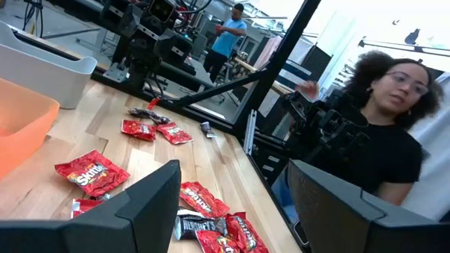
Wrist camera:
Does a tool sliding straight from the red pack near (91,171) to the red wrapper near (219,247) move toward the image's left edge?
no

A scanner reads this picture one horizontal line at a time, beginning with the top line. Which of the red wrapper or the red pack does it reach first?
the red pack

If this shot were displayed mirrored, like a selfie preview, is the red pack on the left or right of the red wrapper?
right

